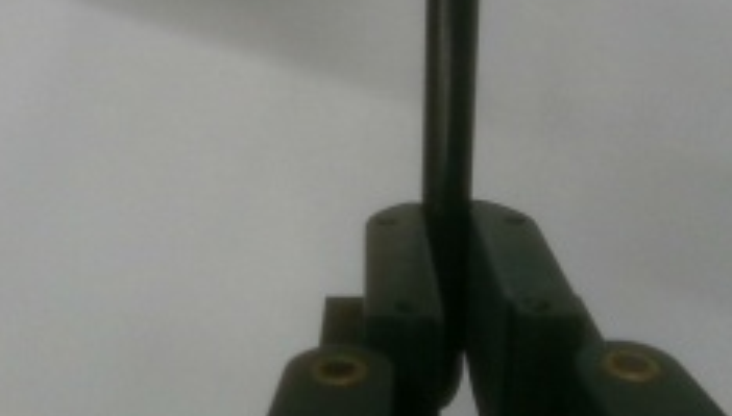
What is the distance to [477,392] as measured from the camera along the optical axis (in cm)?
8.9

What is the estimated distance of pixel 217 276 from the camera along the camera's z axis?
7.29 inches

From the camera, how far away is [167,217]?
0.634 feet

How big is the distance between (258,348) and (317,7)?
0.10m

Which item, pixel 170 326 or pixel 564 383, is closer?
pixel 564 383

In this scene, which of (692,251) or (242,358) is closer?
(692,251)

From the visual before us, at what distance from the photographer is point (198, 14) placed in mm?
206

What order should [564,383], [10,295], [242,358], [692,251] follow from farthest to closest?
1. [10,295]
2. [242,358]
3. [692,251]
4. [564,383]

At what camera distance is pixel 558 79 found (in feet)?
0.56

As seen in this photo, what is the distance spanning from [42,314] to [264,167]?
7.8cm

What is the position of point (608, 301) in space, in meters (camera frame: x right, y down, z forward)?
(0.057, 0.022, 0.157)

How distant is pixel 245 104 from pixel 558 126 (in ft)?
0.28

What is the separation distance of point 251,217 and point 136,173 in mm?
40

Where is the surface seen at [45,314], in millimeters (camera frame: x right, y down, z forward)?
(-92, 31, 197)

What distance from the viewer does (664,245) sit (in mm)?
157

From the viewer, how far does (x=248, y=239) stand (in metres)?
0.18

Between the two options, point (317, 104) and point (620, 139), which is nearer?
point (620, 139)

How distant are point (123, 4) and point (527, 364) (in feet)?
0.61

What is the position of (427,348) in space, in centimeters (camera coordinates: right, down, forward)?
(0.7, 1.5, 7.3)

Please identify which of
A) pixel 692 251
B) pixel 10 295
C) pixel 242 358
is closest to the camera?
pixel 692 251

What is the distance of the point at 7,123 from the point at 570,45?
17.1 centimetres

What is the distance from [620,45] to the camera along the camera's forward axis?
0.17 meters

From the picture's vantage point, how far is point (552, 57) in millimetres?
174
